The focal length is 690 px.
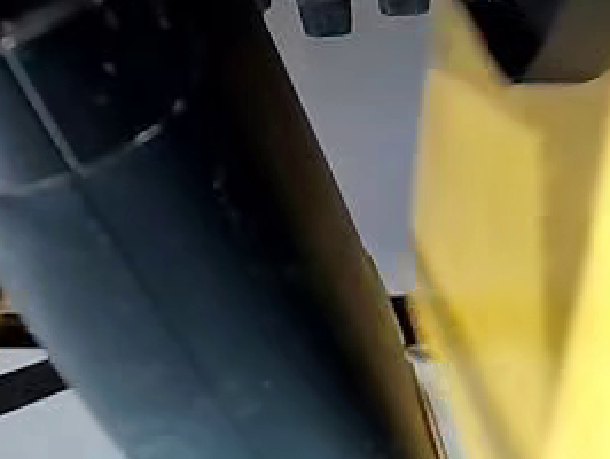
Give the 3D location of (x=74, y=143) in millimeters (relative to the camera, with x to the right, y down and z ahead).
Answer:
(-18, -7, 55)

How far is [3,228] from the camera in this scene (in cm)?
6.2

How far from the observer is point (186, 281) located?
0.206 feet

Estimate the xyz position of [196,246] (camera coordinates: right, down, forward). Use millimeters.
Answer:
(-10, 1, 61)

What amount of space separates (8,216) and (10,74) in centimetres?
1.4

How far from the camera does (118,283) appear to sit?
0.063 m

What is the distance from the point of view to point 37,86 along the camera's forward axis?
52 mm

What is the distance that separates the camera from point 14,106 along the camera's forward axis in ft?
0.174

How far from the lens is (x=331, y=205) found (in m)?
0.072

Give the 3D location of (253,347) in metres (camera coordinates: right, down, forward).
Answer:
(-0.005, 0.011, 0.067)

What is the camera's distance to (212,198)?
60 millimetres

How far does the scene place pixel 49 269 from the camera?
0.207 ft

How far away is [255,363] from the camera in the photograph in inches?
2.69
